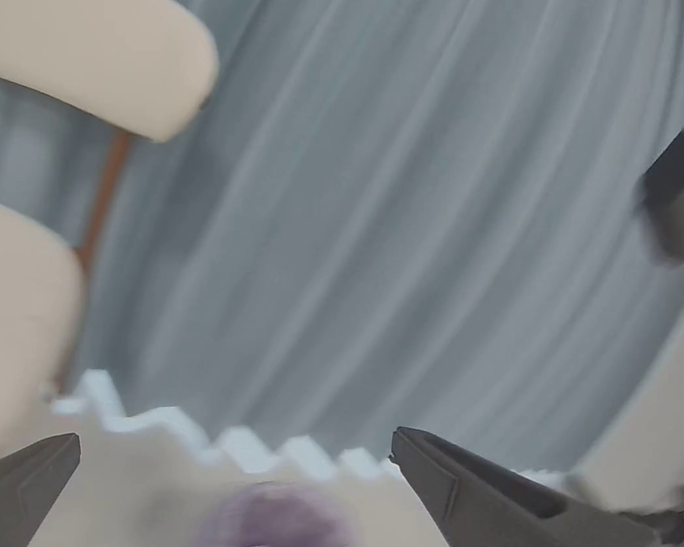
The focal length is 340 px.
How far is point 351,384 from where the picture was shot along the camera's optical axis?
874mm

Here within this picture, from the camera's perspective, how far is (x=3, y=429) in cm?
13.2

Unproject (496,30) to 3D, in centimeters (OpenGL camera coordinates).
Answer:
(35.1, 48.1, -61.3)

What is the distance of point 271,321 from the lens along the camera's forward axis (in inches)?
24.25

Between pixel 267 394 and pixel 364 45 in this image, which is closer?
pixel 364 45

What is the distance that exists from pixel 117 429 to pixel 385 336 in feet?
2.22

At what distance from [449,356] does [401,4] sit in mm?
808

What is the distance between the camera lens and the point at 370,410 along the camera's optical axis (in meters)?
0.85

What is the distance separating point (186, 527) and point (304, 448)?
1.384 ft

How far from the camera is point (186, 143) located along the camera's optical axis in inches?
20.56

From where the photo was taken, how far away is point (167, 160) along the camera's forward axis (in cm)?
50.0

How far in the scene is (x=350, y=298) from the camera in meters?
0.71

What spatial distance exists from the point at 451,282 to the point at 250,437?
1.992 feet

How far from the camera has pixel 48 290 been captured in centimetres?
26.5

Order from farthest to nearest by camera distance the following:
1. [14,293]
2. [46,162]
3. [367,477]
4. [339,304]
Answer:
1. [367,477]
2. [339,304]
3. [46,162]
4. [14,293]

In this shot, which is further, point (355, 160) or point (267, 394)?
point (267, 394)

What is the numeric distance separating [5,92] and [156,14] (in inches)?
10.86

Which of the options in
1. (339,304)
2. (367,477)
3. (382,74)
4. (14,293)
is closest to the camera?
(14,293)

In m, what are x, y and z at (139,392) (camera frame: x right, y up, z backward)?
(-0.425, -0.268, -0.622)

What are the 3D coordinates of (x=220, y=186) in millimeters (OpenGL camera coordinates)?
(-182, 137, -492)

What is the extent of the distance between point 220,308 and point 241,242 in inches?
5.81

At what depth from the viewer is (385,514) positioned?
3.069ft

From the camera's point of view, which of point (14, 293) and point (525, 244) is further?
point (525, 244)
